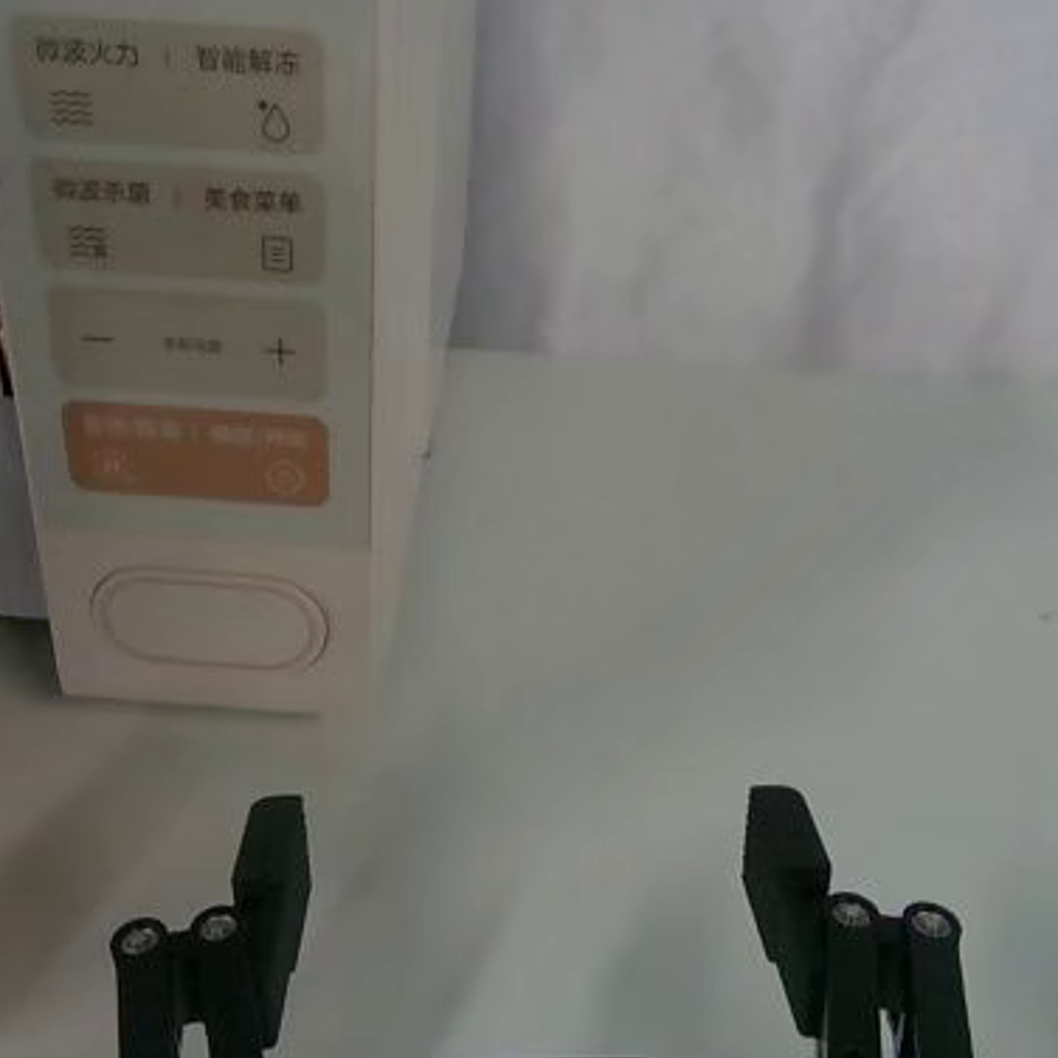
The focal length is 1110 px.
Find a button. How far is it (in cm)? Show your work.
Pixel: (204, 614)
Endpoints: (92, 611), (328, 627)
Span in pixels = sqrt((328 - 92)^2 + (627 - 611)^2) = 237 px
True span: about 5.7 cm
Depth = focal length * true span / span in pixels = 1110 * 5.7 / 237 = 26.7 cm
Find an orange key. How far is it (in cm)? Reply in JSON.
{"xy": [198, 457], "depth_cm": 24.2}
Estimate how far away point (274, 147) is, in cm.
20.9
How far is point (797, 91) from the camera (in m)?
0.528
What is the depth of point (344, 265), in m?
0.220
